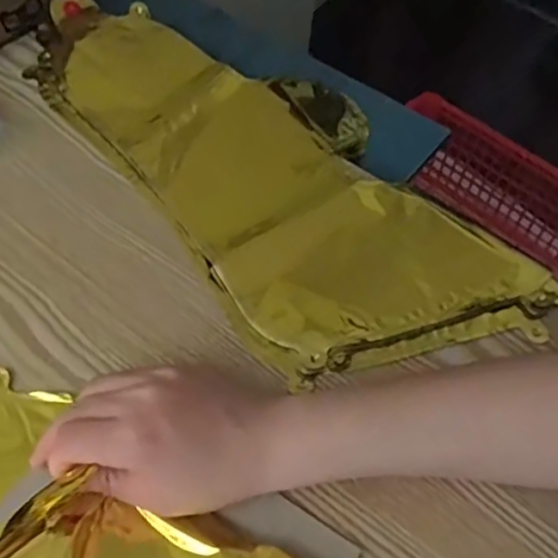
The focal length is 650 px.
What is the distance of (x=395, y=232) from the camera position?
44.8 centimetres

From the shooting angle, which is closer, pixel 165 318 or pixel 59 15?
pixel 165 318

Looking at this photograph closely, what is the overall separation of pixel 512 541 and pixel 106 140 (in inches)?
14.86

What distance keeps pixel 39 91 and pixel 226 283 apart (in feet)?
0.785

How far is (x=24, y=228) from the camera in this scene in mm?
439

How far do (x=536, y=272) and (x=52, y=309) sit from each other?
1.032 feet

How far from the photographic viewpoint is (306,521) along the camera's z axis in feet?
1.118

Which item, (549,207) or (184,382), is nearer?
(184,382)

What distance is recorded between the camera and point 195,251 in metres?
0.434

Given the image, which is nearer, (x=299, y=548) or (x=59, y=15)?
(x=299, y=548)

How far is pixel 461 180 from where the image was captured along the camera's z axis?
1.011 meters

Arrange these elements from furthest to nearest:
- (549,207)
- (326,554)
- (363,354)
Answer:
1. (549,207)
2. (363,354)
3. (326,554)

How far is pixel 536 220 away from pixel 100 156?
2.277 ft

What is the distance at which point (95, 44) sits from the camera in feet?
1.792

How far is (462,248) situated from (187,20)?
0.374 m

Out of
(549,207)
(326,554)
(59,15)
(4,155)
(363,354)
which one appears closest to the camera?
(326,554)

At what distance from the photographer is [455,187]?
1023 mm

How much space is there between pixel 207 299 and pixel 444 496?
180 mm

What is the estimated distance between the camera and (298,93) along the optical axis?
0.540m

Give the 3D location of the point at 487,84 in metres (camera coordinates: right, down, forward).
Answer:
(0.498, -0.463, 1.548)

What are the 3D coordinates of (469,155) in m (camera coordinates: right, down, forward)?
(0.285, -0.185, 0.972)

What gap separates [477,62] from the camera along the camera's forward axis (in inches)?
56.03

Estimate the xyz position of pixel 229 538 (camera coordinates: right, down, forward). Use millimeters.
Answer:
(-25, 130, 330)
